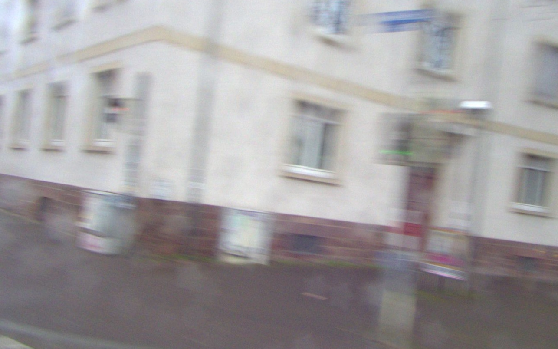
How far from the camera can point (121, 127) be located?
8.23 m

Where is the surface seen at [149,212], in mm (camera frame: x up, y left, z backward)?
(-681, 2339, -8218)

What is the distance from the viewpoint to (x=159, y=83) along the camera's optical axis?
836cm

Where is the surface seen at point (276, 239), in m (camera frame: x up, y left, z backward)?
(-1.35, 0.05, -9.23)

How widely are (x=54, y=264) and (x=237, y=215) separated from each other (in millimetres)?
3116

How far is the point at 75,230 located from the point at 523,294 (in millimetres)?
9983

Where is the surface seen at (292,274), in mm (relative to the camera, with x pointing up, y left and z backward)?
(-1847, -264, -8087)

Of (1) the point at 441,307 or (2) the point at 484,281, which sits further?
(2) the point at 484,281

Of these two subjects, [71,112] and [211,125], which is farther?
[71,112]

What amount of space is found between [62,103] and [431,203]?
10.2m

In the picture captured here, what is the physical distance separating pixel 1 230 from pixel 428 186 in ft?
33.7

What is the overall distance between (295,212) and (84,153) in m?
4.87

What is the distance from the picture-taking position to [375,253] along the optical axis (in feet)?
33.0

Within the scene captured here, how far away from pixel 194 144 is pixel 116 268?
262 cm

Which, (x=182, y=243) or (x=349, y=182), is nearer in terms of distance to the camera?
(x=182, y=243)

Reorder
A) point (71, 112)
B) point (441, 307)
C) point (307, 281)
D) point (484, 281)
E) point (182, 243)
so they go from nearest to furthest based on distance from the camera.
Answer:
1. point (441, 307)
2. point (307, 281)
3. point (182, 243)
4. point (484, 281)
5. point (71, 112)

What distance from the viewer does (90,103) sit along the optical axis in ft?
33.6

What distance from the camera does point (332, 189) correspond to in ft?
32.1

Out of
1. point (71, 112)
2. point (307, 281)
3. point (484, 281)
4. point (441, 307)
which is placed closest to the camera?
point (441, 307)

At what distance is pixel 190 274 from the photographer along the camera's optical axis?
738 centimetres

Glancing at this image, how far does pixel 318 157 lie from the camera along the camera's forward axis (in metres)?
10.2

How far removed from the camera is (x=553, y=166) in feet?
38.2

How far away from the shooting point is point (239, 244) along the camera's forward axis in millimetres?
8560
